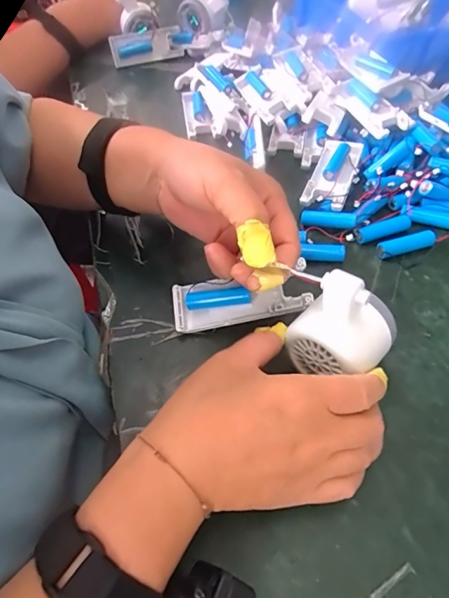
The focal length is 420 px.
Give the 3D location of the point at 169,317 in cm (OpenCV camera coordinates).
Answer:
(-4.5, 1.5, 34.3)

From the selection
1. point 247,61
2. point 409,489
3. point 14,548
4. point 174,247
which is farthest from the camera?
point 247,61

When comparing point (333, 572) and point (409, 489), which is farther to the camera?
point (409, 489)

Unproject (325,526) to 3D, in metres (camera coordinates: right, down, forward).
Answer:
(0.059, 0.134, 0.245)

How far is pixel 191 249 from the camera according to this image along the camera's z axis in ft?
1.275

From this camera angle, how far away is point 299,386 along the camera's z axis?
0.728ft

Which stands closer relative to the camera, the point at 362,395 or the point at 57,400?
the point at 362,395

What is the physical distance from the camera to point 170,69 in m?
0.617

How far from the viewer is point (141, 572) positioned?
0.186 m

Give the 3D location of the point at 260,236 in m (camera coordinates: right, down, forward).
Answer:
(0.021, -0.037, 0.249)

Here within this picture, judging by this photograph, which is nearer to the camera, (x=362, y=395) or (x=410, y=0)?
(x=362, y=395)

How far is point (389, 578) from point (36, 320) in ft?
0.832

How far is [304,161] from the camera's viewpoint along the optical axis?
0.447m

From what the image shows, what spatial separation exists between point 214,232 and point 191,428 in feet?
0.529

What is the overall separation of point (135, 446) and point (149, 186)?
0.609ft

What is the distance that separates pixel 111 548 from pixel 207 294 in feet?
0.598

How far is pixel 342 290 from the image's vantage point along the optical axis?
257mm

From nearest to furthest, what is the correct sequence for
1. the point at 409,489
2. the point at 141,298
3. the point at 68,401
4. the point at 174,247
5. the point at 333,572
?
the point at 333,572 → the point at 409,489 → the point at 68,401 → the point at 141,298 → the point at 174,247

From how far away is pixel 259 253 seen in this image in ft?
0.815

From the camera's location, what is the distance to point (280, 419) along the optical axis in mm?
209

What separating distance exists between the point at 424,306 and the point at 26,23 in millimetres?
659

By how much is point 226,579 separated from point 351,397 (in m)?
0.110

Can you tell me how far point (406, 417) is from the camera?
28.2 centimetres
